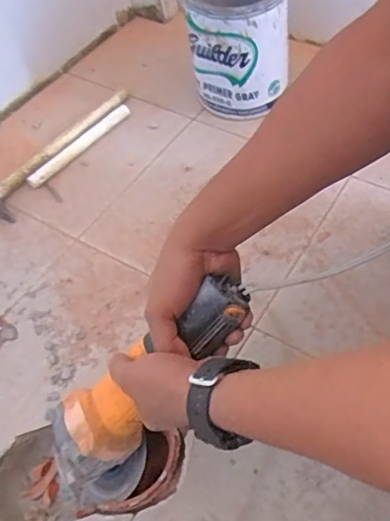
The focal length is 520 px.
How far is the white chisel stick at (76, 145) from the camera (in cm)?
87.5
